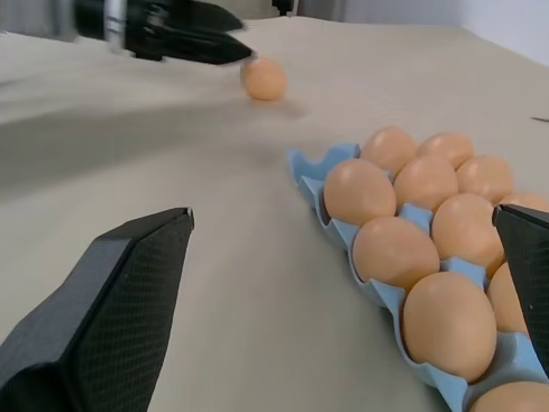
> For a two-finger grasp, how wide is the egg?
0.044 m
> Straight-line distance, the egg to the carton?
0.159 m
